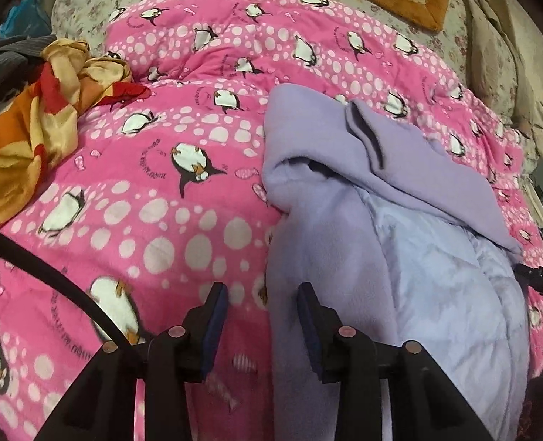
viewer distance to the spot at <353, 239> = 5.5 in.
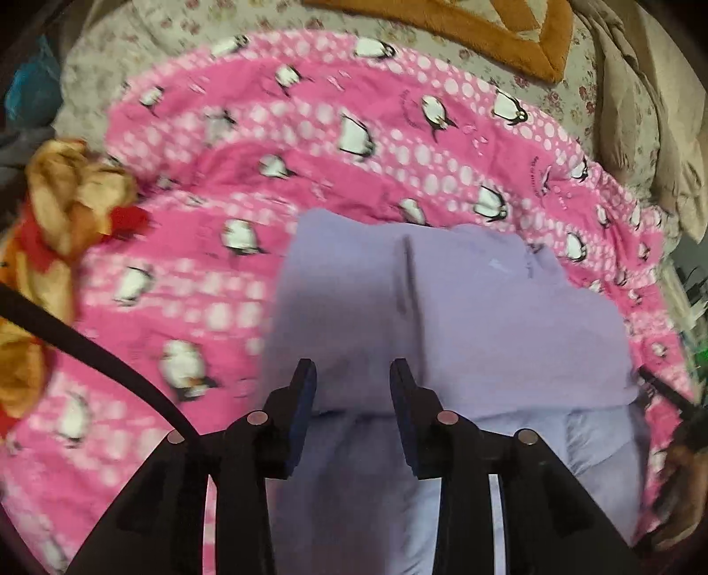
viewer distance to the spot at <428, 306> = 6.6 in.
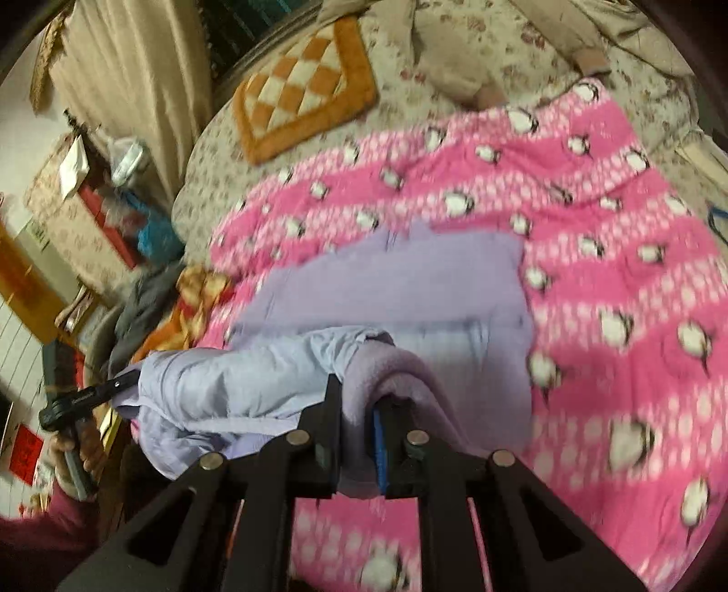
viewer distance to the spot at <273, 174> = 24.1 in.
